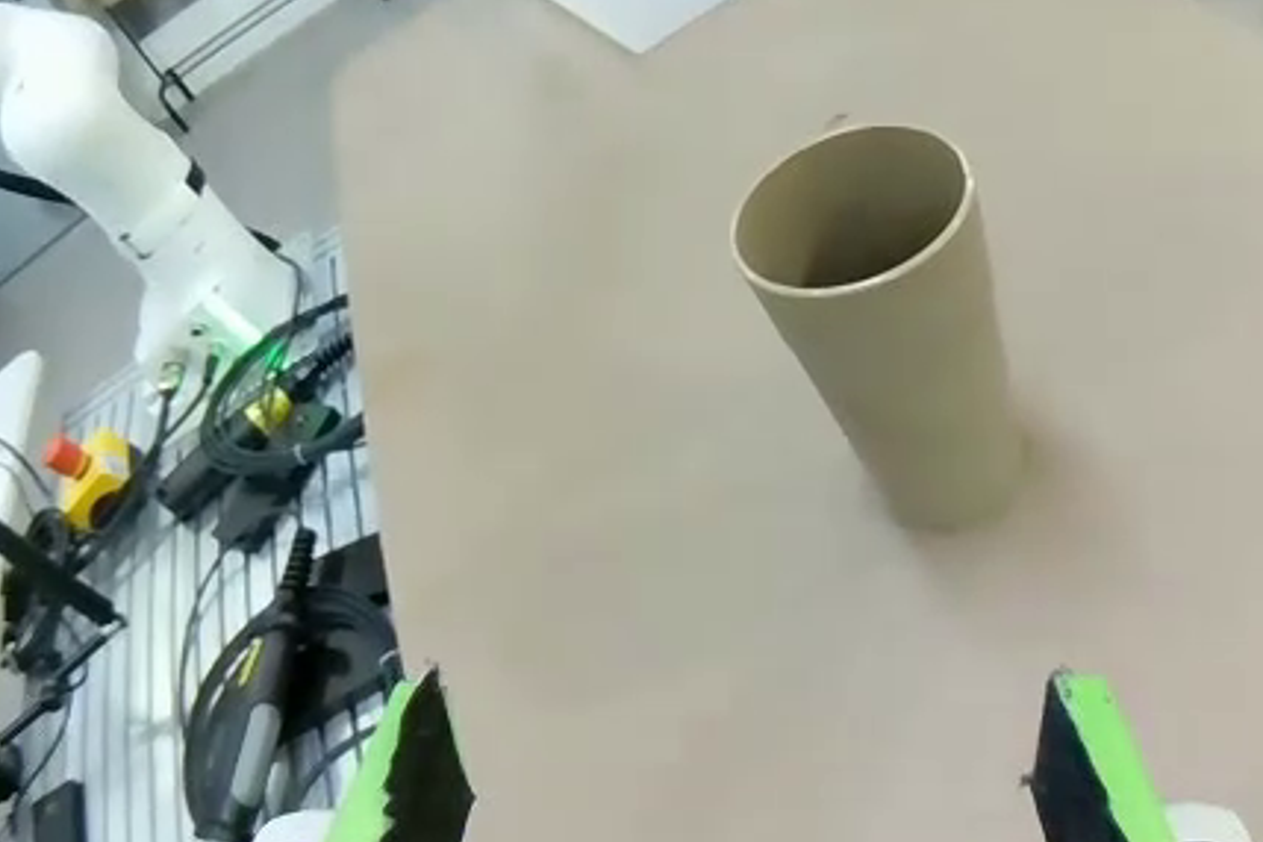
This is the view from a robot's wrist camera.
Determine the physical width of the cup located at (884, 325). Use centimetres. Just the number.
7

depth of the cup located at (884, 325)
Use centimetres. Just the number.
34

